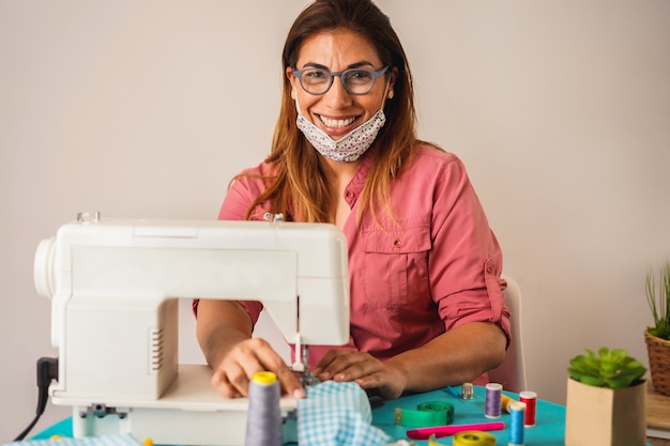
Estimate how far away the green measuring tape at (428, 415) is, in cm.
147.2
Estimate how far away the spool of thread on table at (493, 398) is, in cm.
151.2
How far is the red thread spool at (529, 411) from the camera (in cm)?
146.2
